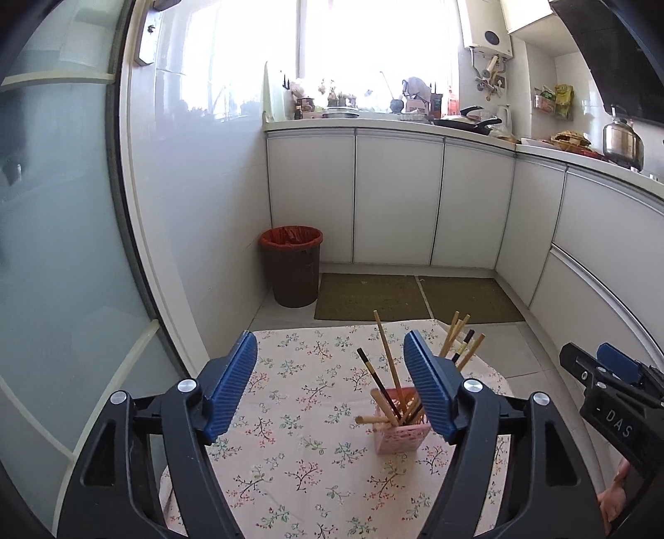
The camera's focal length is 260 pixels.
the point at (257, 103) range from camera - 87.0 cm
the point at (257, 250) depth (from camera) - 105.7 cm
the point at (211, 393) depth (from camera) - 7.1 cm
the point at (416, 220) to the point at (409, 197) straight line - 12.1 cm
depth reading for the point at (416, 220) - 115.3 cm
the point at (299, 167) range from camera - 108.2 cm
